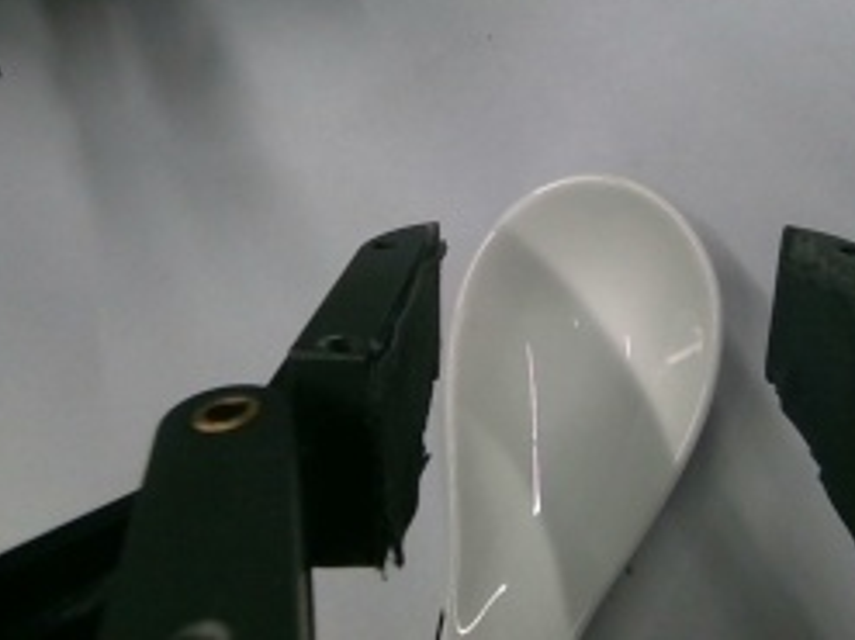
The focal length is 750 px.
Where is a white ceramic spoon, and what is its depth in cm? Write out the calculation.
Pixel: (576, 472)
Endpoints: (447, 407), (703, 410)
Span in pixels = √((703 − 447)² + (410 − 407)²) = 256 px
Actual span ≈ 4.1 cm
Distance from the camera = focal length × actual span / span in pixels = 750 × 4.1 / 256 = 12.0 cm
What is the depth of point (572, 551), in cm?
11.0
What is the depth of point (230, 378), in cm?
14.2
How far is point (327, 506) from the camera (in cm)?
6.8
